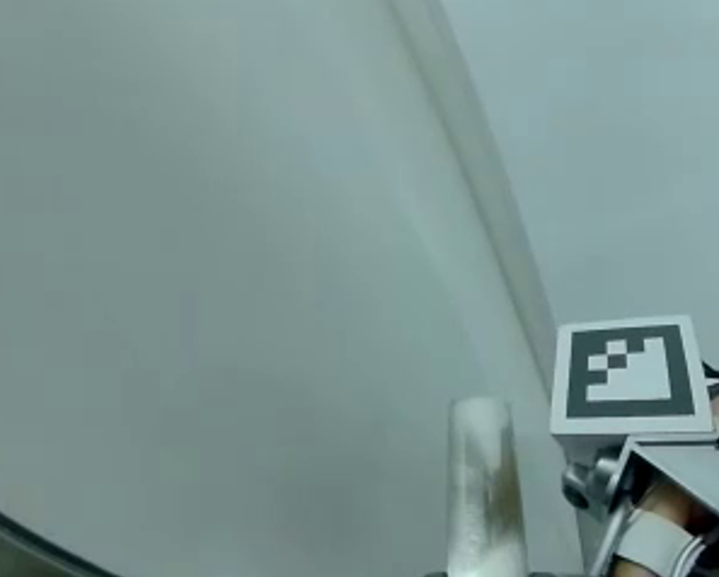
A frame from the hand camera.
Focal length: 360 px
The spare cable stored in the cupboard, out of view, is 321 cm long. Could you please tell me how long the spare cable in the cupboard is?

The spare cable is 321 cm long.

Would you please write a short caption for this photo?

Robot gripper view of a pale surface

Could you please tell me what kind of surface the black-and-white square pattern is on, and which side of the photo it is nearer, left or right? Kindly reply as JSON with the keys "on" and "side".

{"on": "a white block-like face", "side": "right"}

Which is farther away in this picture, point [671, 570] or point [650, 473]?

Point [650, 473]

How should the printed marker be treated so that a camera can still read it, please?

Keep it clean and uncovered

